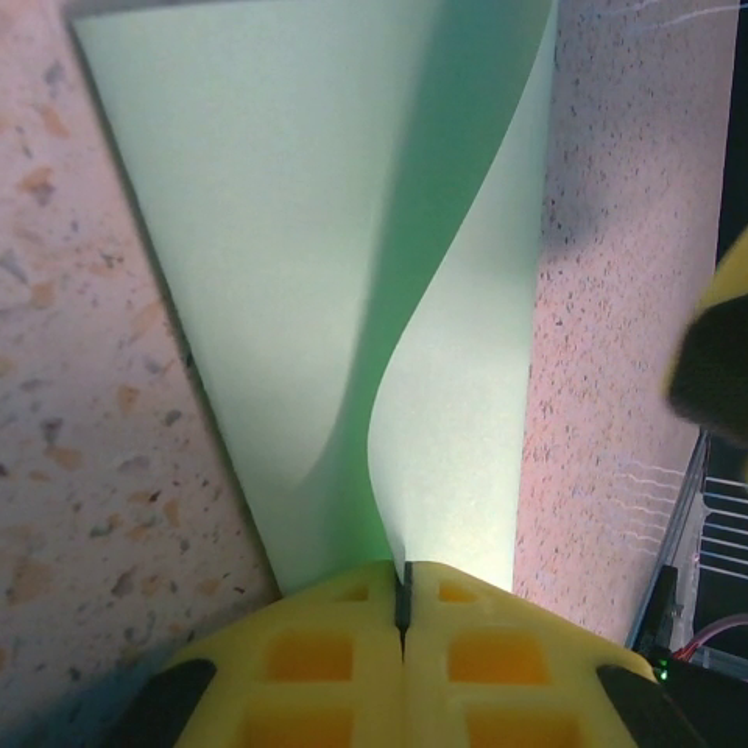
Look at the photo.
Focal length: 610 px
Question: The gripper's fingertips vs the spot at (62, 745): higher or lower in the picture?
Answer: higher

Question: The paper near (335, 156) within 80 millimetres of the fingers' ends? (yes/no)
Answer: yes

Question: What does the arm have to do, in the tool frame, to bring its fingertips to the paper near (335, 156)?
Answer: 9 millimetres left, 62 millimetres up and 16 millimetres forward

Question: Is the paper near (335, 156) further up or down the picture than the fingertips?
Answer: up

